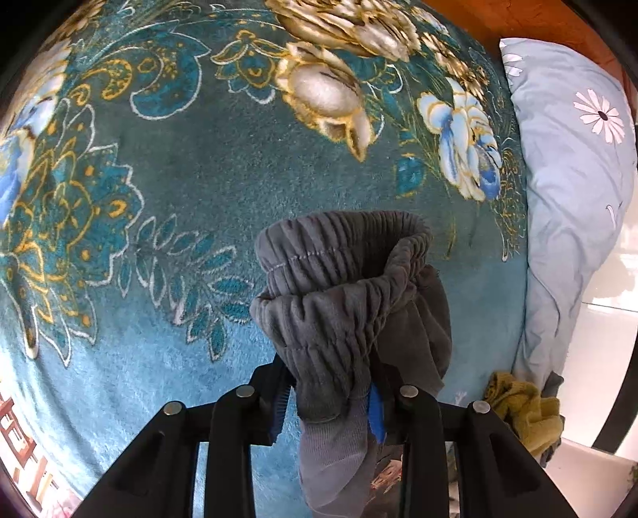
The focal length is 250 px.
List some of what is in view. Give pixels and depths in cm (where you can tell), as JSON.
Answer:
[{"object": "teal floral blanket", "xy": [199, 191], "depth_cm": 13.5}, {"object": "olive-yellow garment", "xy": [526, 414]}]

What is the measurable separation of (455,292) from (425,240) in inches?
6.68

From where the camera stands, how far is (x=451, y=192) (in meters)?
0.235

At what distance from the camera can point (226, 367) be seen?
155 mm

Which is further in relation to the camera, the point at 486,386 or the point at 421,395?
the point at 486,386

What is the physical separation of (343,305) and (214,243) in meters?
0.099

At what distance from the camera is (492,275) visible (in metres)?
0.292

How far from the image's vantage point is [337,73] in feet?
0.531

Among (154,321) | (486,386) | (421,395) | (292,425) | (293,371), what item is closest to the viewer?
(421,395)

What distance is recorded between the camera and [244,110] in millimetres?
137

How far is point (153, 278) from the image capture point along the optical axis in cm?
12.9

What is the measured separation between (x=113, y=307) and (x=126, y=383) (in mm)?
57

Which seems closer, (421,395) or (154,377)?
(421,395)

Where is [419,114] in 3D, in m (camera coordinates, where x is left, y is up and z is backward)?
(-0.107, 0.175, -0.208)

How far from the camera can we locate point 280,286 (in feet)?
0.307

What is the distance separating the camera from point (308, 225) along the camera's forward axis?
0.309 feet

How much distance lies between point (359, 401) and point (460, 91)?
40.9 centimetres

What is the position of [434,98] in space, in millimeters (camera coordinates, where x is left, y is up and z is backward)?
(-140, 219, -218)
